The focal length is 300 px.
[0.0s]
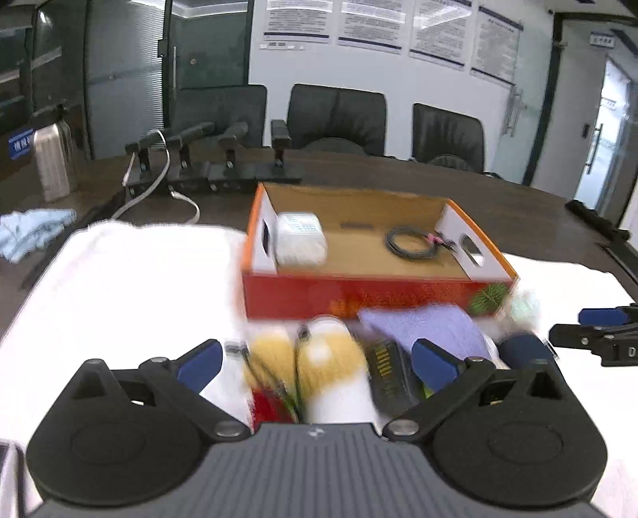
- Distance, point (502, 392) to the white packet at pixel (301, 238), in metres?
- 0.324 metres
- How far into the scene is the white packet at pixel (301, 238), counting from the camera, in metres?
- 0.381 metres
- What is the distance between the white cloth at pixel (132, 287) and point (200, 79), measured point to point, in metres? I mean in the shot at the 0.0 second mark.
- 2.825 metres
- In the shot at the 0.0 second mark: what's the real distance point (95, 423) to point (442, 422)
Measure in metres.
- 0.085 metres
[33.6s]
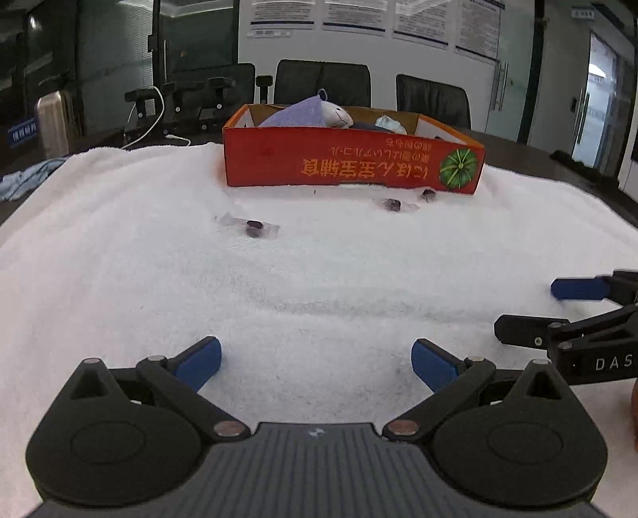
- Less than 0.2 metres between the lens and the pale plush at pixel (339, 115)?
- no
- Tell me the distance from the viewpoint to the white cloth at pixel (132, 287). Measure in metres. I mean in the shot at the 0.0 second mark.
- 0.325 metres
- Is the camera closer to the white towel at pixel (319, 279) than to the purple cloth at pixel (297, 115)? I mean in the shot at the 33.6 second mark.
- yes
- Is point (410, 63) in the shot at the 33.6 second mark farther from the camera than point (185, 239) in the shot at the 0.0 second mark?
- yes
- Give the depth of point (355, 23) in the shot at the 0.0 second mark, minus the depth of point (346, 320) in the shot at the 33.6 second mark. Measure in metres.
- 1.805 metres
